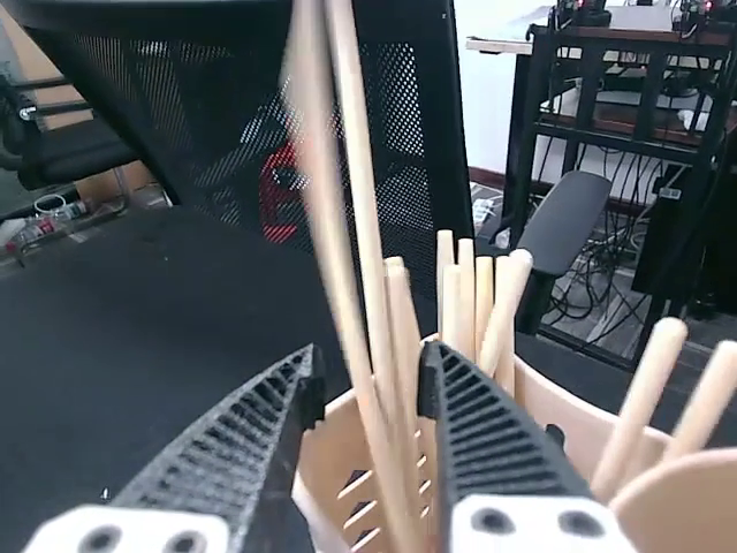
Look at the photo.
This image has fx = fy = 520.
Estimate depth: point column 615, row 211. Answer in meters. 1.648 m
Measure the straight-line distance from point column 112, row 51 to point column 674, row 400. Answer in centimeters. 49.8 cm
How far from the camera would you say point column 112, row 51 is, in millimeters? 443 mm
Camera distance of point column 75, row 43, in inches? 18.1 in
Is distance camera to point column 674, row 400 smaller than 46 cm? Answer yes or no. yes
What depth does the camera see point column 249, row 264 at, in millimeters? 492 mm
